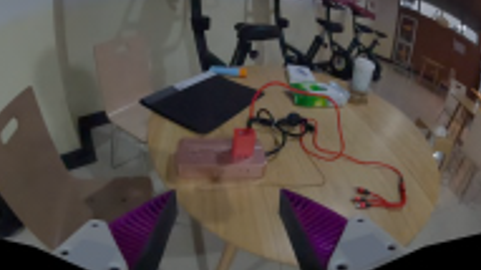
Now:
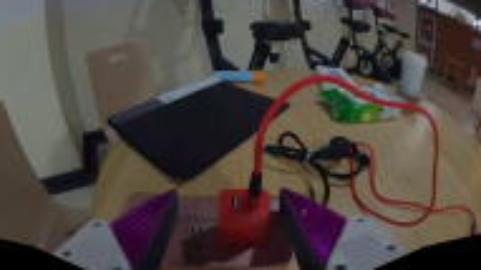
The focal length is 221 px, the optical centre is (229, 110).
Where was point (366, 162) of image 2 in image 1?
[310, 128]
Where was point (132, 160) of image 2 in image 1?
[167, 125]
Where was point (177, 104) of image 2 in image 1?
[188, 91]
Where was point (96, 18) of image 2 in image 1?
[95, 11]
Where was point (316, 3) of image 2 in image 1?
[295, 3]
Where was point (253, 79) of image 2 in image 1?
[238, 74]
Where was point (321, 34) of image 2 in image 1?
[298, 30]
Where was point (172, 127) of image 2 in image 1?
[189, 105]
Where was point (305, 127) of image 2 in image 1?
[275, 108]
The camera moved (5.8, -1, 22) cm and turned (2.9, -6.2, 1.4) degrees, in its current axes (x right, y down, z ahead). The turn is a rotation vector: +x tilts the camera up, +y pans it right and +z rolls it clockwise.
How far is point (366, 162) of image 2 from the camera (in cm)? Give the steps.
In image 1: (310, 128)
Lens distortion: too large to triangulate
Depth ~ 28.3 cm
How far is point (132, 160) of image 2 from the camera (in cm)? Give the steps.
In image 1: (167, 125)
Lens distortion: too large to triangulate
Depth ~ 30.7 cm
